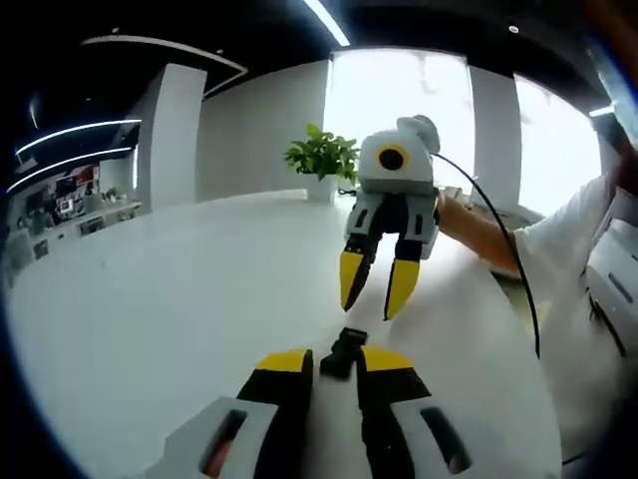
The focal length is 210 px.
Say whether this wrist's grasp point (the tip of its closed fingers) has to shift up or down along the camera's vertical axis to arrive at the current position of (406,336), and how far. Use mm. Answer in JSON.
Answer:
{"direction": "down", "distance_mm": 22}

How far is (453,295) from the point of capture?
22.0cm

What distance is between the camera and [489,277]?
265 millimetres

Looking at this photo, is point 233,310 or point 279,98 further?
point 279,98

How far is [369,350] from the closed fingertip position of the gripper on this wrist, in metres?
0.03

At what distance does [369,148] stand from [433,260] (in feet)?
0.74

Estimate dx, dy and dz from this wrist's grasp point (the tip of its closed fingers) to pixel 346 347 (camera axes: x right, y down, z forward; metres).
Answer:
(0.016, 0.018, 0.015)

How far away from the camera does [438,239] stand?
17.69 inches

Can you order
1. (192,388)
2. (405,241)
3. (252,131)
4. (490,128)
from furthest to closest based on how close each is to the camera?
1. (252,131)
2. (490,128)
3. (405,241)
4. (192,388)

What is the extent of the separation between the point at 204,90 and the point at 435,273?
423.8 centimetres

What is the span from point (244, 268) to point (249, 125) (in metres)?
3.01

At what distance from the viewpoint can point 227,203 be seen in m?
0.90

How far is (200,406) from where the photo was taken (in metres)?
0.09

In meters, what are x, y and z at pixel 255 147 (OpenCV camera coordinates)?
(-0.992, -1.426, 2.537)

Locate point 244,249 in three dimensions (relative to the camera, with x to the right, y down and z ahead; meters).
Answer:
(-0.139, -0.002, 0.334)

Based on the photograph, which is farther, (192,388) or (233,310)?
(233,310)

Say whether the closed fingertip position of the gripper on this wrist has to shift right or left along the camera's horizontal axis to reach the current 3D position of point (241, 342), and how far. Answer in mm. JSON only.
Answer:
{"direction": "left", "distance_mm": 65}

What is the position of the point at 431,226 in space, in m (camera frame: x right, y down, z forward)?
(0.097, -0.024, 0.182)

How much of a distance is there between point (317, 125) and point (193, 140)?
1671 mm

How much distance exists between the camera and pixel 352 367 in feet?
0.43

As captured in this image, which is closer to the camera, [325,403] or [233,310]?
[325,403]

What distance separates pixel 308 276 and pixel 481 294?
9.05 inches

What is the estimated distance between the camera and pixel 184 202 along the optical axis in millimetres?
2319

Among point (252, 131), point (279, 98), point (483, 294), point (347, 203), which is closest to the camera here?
point (483, 294)

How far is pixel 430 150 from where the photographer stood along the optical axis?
185 mm

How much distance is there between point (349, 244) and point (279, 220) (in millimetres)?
397

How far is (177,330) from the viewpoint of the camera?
0.14m
